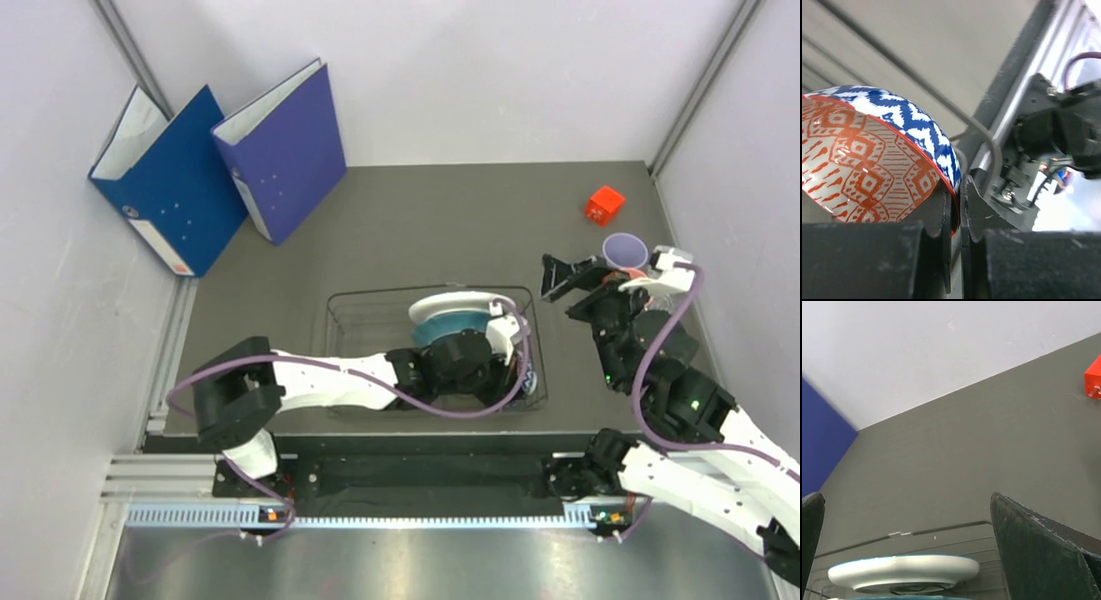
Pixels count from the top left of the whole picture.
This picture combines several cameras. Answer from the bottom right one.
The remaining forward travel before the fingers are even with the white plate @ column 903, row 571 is 2.0 centimeters.
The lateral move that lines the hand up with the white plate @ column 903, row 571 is 0.7 centimeters to the left.
